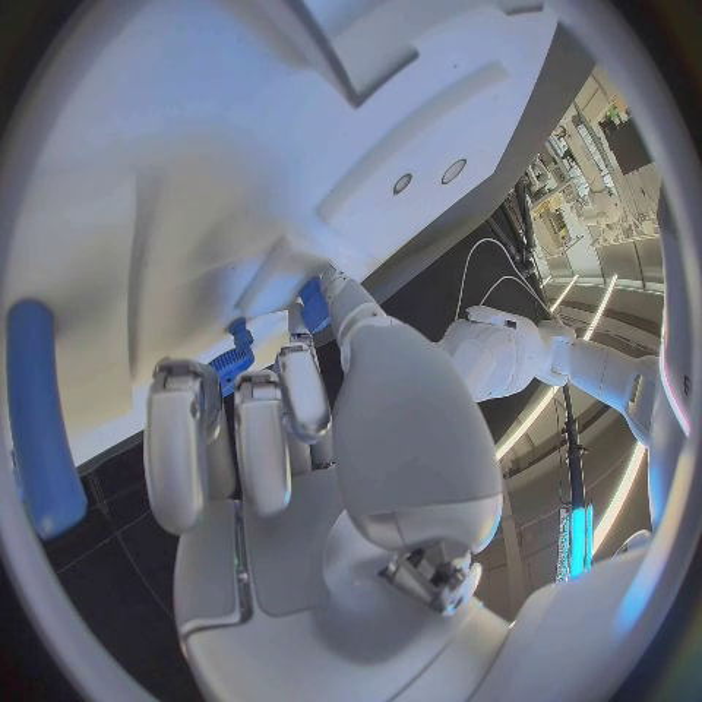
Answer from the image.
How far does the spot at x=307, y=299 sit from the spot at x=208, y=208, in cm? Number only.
8.3
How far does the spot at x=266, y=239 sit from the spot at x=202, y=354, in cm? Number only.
9.4
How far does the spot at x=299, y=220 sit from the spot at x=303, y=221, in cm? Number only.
0.3
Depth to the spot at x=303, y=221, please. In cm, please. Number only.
8.4
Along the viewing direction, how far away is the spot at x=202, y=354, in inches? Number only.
4.9
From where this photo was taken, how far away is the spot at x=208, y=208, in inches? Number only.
1.8
